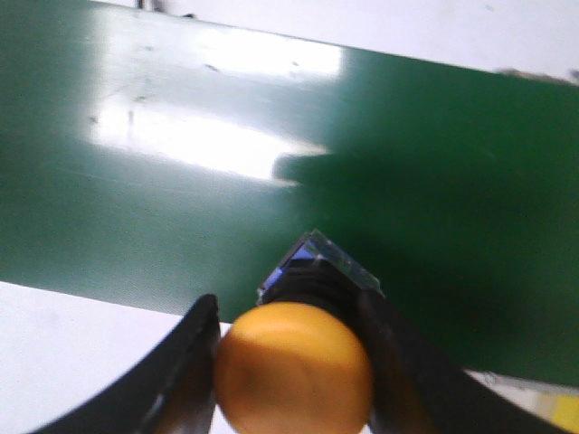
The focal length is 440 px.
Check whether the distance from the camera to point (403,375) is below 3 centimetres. No.
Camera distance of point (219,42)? 21.6 centimetres.
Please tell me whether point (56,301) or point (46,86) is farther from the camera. Point (56,301).
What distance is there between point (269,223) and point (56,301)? 17.9 centimetres.
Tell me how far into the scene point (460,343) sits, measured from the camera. 21.8 centimetres.
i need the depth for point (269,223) 22.1 centimetres.
